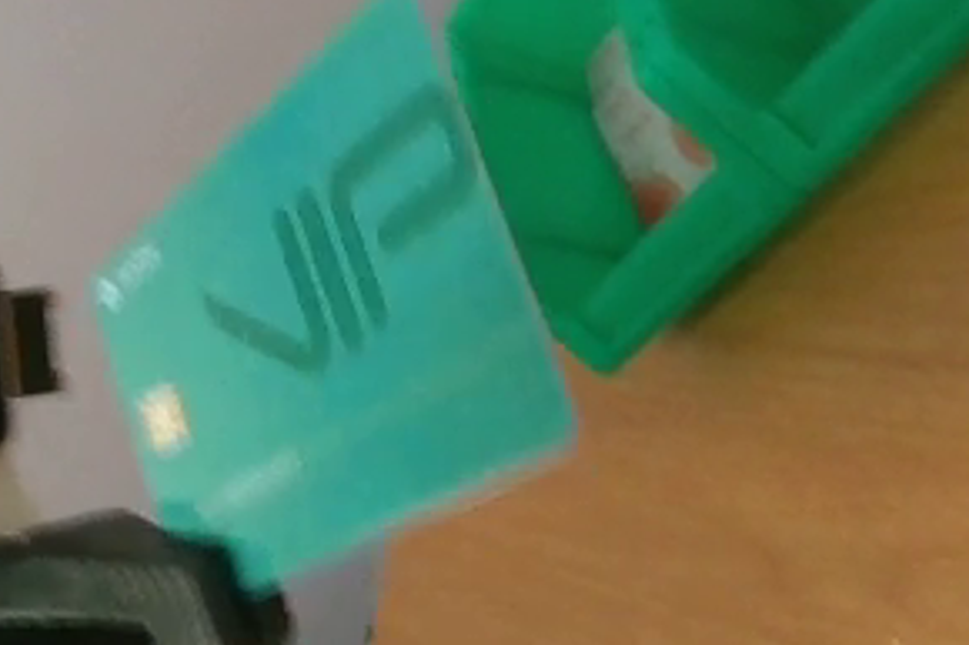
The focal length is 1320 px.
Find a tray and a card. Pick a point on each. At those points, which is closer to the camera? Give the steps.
Tray: at (780, 5), depth ≈ 46.5 cm
Card: at (329, 322), depth ≈ 16.1 cm
Depths: 16.1 < 46.5
Answer: card
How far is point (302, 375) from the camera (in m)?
0.166
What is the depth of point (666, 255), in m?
0.471
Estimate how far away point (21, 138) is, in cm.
71.6
